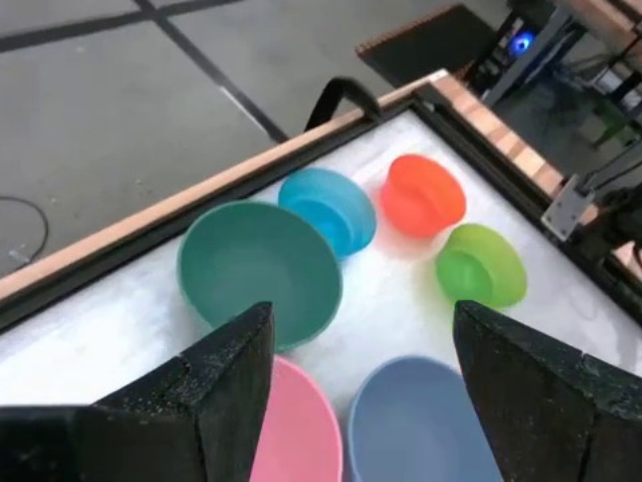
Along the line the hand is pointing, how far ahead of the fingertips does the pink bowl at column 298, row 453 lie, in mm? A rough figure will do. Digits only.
177
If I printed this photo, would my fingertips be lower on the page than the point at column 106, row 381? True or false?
False
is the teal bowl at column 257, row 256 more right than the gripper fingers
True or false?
False
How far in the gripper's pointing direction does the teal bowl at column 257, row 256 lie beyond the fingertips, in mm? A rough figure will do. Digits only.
321
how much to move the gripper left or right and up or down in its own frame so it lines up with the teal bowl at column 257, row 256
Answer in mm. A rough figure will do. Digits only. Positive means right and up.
-81, -108
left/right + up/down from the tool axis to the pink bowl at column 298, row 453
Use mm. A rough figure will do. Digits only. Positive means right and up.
-32, -224
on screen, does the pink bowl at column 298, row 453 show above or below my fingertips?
Below
